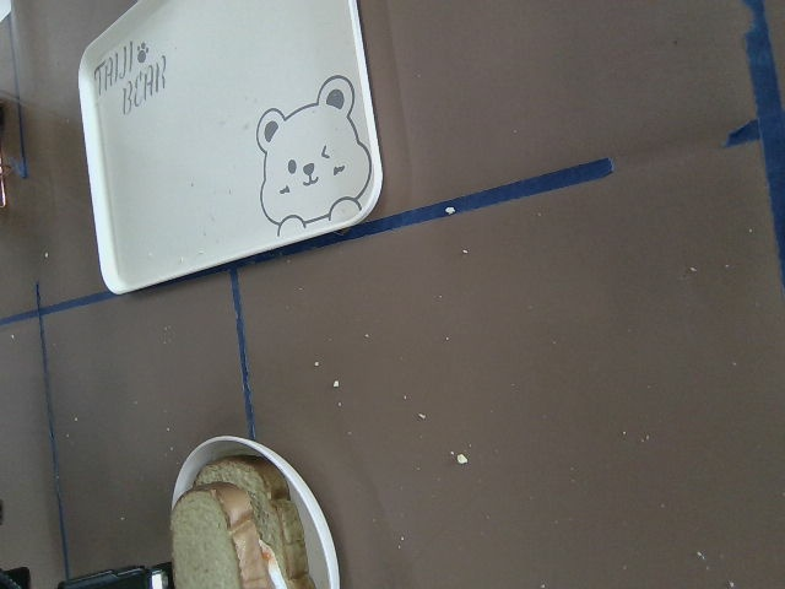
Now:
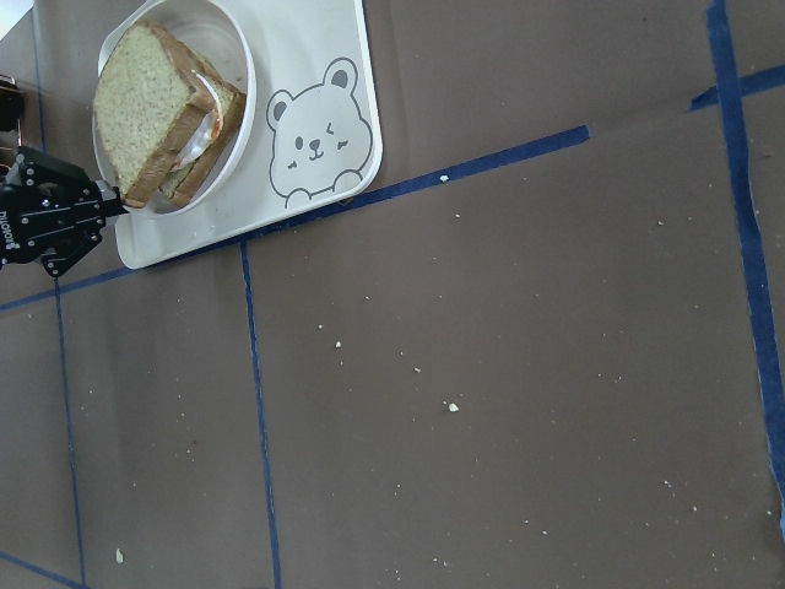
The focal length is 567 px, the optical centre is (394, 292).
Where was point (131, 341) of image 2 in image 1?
[117, 369]
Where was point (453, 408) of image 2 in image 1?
[461, 459]
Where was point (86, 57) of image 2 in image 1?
[66, 66]
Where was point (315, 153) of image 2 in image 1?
[310, 179]
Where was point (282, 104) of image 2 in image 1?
[273, 124]
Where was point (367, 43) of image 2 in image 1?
[364, 61]
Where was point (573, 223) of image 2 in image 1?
[594, 266]
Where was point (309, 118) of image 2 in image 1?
[303, 140]
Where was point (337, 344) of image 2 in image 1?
[335, 383]
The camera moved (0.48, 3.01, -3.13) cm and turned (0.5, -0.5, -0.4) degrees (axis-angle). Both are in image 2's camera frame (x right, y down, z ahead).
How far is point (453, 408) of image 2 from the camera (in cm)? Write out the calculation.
In image 1: (461, 459)
Lens distortion: small
With the camera's turn undone = (461, 459) rotated by (-0.5, 0.5, 0.4) degrees = (465, 465)
Parallax in y = 465 − 408 = 57 px
Pixels from centre = 465 − 292 = 173 px
Depth = (focal length × move down − pixels from centre × move ahead) / parallax = (567 × 3.01 − 173 × (-3.13)) / 57 = (1706.67 − (-541.49)) / 57 = 2248.16 / 57 = 39.4 cm
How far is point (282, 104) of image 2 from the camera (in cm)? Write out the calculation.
In image 1: (273, 124)
Lens distortion: small
With the camera's turn undone = (273, 124) rotated by (-0.5, 0.5, 0.4) degrees = (280, 129)
Parallax in y = 129 − 104 = 25 px
Pixels from centre = 129 − 292 = -163 px
Depth = (focal length × move down − pixels from centre × move ahead) / parallax = (567 × 3.01 − (-163) × (-3.13)) / 25 = (1706.67 − 510.19) / 25 = 1196.48 / 25 = 47.9 cm
